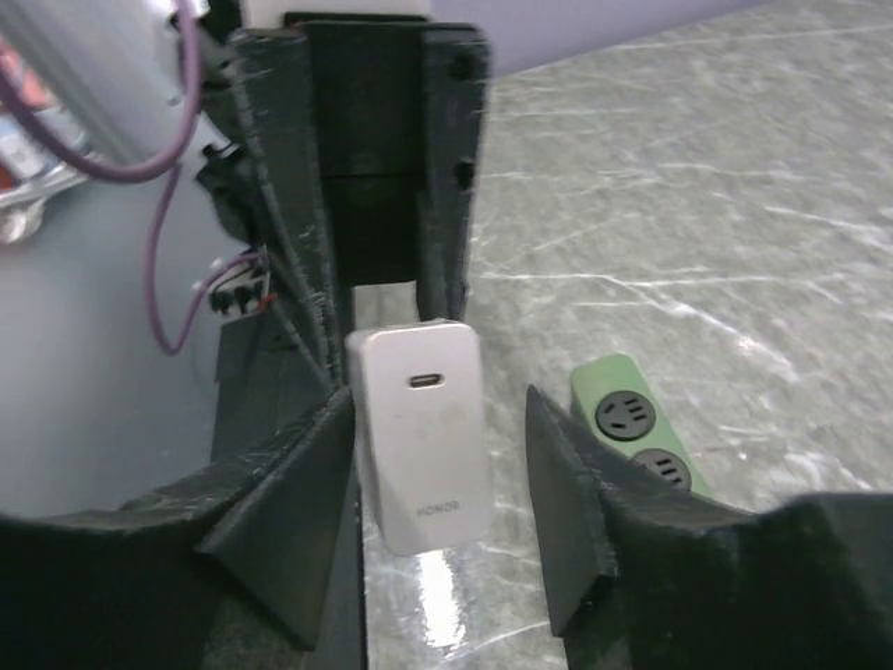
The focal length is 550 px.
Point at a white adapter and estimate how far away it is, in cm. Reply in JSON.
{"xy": [416, 376], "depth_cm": 13.3}
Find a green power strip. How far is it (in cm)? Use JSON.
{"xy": [616, 404], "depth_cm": 35.0}
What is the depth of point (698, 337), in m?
0.40
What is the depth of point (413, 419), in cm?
13.3
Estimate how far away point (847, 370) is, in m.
0.36
